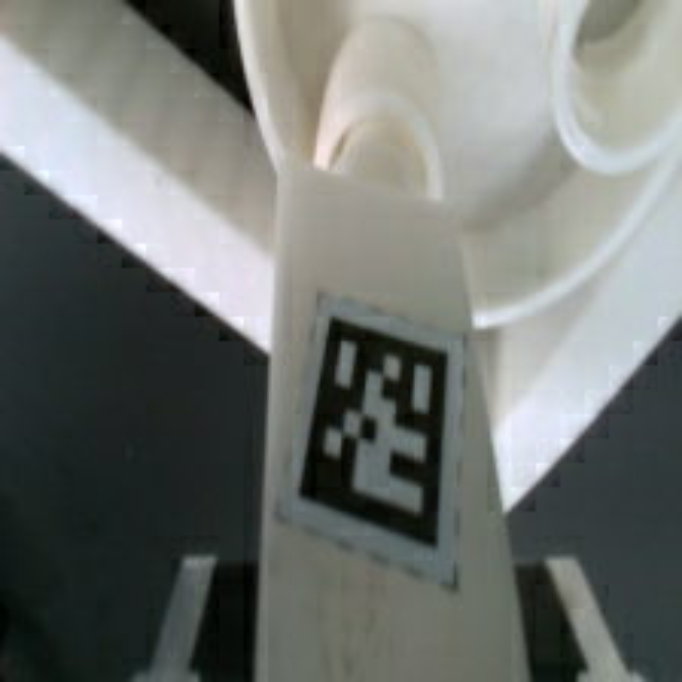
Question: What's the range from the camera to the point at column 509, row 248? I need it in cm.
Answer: Roughly 13.1 centimetres from the viewpoint.

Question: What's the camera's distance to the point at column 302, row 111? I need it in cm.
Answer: Roughly 12.4 centimetres from the viewpoint.

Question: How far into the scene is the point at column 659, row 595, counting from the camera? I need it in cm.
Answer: Its depth is about 22.4 centimetres.

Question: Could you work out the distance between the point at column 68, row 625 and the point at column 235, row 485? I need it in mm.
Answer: 159 millimetres

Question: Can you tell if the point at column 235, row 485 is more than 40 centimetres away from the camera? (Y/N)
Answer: N

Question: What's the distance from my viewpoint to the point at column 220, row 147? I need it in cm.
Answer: 13.0 centimetres, roughly.

